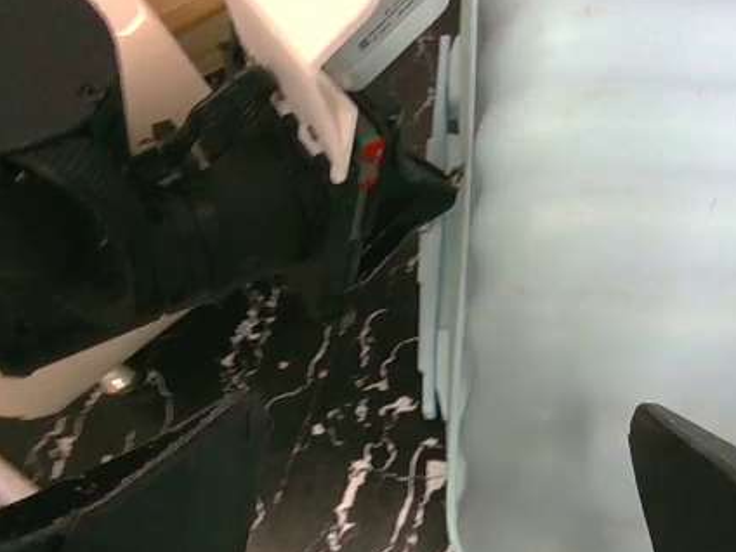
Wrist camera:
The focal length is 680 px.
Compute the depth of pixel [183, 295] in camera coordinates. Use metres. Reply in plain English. The camera sees pixel [183, 295] at a depth of 0.232 m.
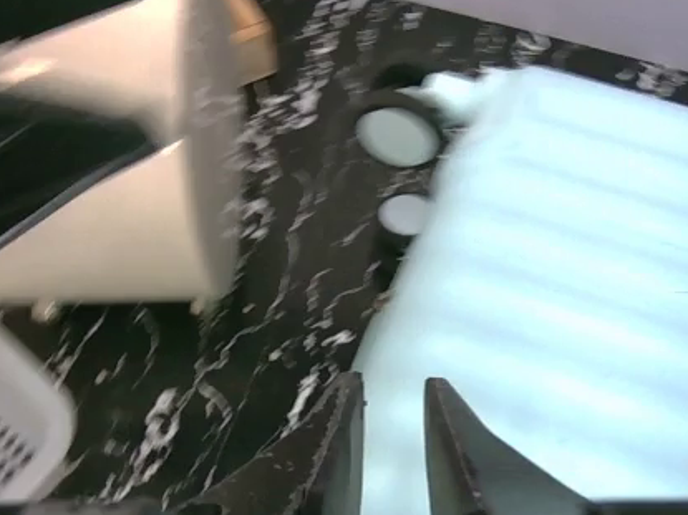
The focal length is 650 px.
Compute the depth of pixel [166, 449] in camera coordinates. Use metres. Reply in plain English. The camera sees pixel [166, 449] at a depth of 0.488 m.
